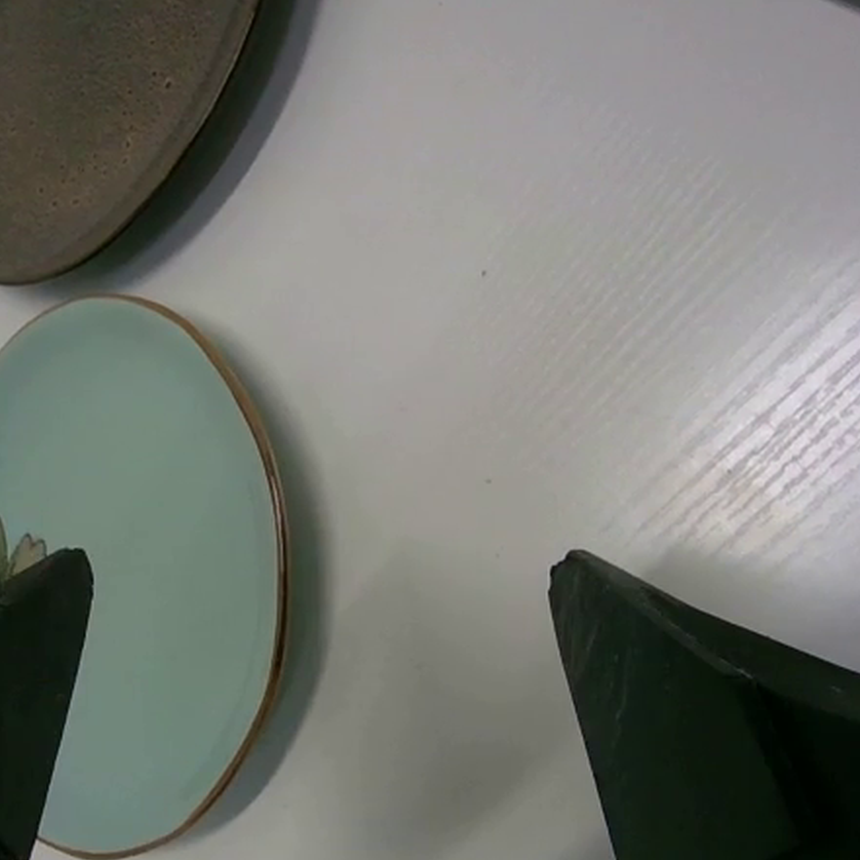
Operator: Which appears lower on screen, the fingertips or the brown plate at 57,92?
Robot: In the image, the fingertips appear lower than the brown plate at 57,92.
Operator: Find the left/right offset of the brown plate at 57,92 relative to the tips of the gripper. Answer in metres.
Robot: From here, 0.116 m to the left.
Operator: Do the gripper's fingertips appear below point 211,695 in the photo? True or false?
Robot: False.
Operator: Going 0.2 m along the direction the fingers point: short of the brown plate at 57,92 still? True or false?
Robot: True
